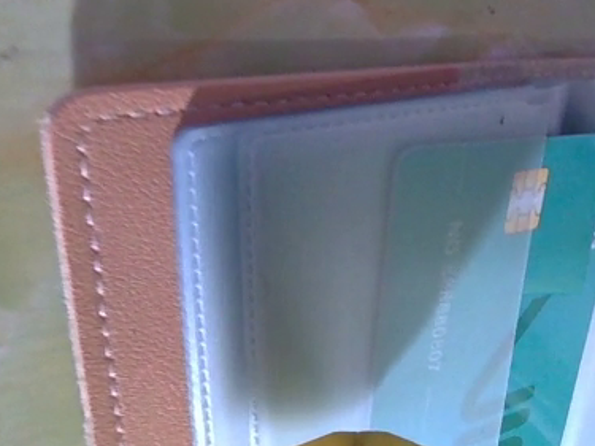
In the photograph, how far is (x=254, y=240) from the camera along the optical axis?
80 mm

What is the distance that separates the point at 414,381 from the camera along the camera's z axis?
0.10 m

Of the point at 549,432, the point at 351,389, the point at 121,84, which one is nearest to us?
the point at 121,84

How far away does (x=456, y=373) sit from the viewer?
107 mm

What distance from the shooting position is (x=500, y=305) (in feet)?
0.35

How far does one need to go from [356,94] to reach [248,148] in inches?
0.77

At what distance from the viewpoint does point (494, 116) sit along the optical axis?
9.4 cm

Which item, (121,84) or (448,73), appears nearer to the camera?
(121,84)

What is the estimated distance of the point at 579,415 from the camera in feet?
0.45

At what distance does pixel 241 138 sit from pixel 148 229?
0.054ft

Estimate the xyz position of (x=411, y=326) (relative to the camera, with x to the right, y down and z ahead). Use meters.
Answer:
(0.018, 0.016, 0.098)

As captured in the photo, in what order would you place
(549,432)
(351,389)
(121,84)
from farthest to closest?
(549,432) > (351,389) > (121,84)

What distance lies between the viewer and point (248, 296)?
0.08 meters

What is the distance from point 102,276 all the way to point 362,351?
0.04m

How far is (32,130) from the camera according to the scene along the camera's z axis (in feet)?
0.24

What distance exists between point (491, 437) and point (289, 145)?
2.99 inches

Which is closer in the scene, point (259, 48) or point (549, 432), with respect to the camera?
point (259, 48)

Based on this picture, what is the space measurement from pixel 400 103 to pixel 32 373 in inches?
2.35

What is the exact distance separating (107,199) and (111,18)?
0.068 feet

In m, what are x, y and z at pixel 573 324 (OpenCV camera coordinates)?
(0.055, 0.020, 0.120)

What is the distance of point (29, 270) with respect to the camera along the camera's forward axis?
0.08 m

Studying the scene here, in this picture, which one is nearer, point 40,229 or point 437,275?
point 40,229

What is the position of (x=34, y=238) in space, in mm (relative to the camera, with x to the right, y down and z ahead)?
(-31, 2, 76)
